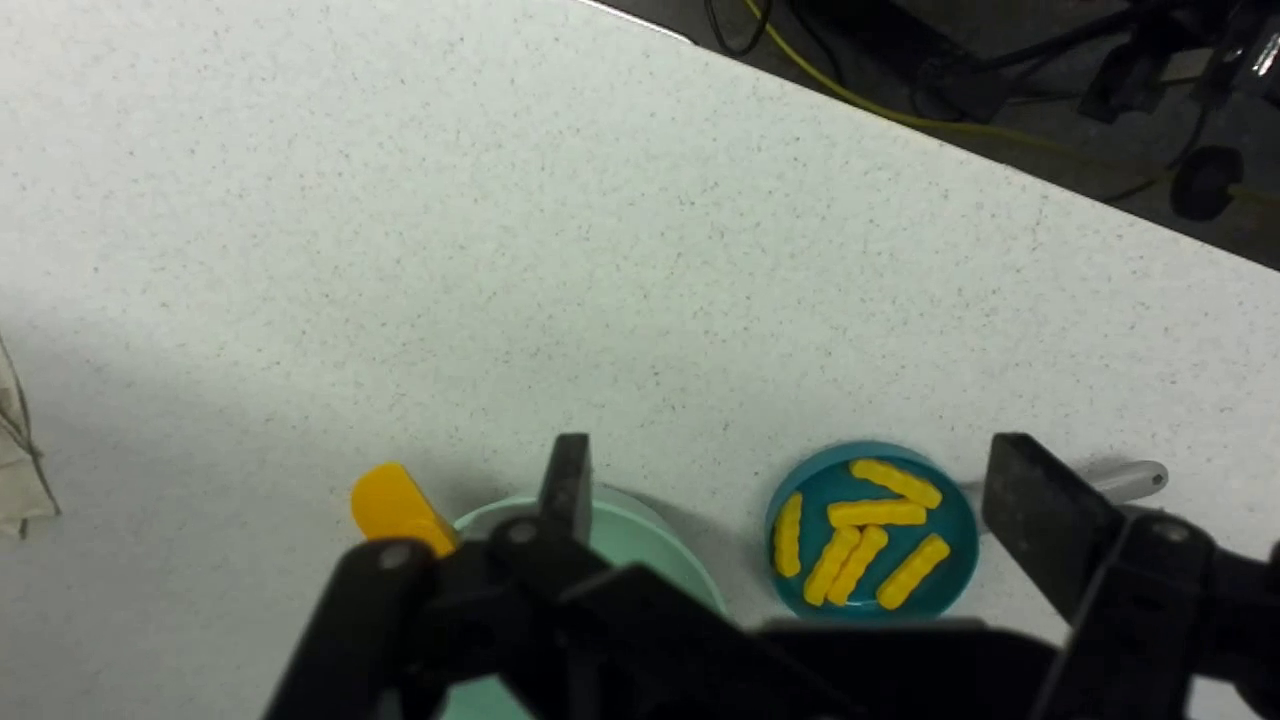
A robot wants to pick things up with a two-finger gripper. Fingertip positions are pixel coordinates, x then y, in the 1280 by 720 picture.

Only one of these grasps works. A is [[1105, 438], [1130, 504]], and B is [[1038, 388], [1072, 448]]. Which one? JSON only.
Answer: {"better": "A", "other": "misses"}

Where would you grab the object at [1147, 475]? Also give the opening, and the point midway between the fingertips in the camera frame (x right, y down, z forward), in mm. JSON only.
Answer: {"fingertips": [[1087, 495], [1161, 436]], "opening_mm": 48, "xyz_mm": [259, 56, 396]}

